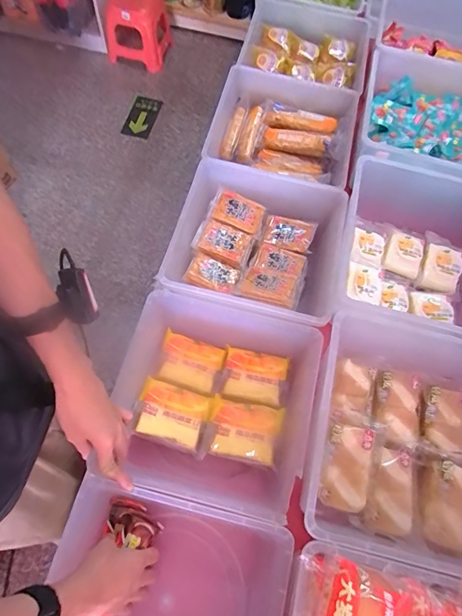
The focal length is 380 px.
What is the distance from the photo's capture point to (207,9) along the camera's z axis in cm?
202.5

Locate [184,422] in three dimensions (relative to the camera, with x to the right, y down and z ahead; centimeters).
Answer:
(-8.0, 19.7, 63.2)

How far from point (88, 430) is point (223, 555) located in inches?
12.69

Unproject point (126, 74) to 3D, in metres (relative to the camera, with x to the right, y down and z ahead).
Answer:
(-0.542, -1.197, 2.012)

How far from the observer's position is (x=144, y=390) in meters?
0.638

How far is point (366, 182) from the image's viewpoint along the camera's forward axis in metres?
0.726

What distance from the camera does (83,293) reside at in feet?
1.558

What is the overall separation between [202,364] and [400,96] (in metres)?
0.691

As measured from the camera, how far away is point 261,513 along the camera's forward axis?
0.511 meters

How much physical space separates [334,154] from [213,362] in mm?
545

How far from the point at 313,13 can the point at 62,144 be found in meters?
1.324

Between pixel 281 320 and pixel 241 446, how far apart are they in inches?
8.71

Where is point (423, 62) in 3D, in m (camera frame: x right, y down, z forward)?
(0.405, -0.514, 0.828)

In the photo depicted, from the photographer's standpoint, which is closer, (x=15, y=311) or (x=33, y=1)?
(x=15, y=311)

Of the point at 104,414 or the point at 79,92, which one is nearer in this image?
the point at 104,414

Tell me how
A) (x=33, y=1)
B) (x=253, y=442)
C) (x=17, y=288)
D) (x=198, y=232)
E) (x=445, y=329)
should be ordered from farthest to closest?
1. (x=33, y=1)
2. (x=198, y=232)
3. (x=253, y=442)
4. (x=445, y=329)
5. (x=17, y=288)

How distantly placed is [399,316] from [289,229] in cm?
32.2

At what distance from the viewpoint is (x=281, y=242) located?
0.787 m

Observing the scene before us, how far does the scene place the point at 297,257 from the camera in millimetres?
773

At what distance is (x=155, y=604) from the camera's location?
559 millimetres

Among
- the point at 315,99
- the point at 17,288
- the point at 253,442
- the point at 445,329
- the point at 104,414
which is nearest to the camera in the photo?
the point at 17,288

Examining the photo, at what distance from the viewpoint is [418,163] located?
2.270ft

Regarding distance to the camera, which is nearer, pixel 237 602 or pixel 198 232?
pixel 237 602
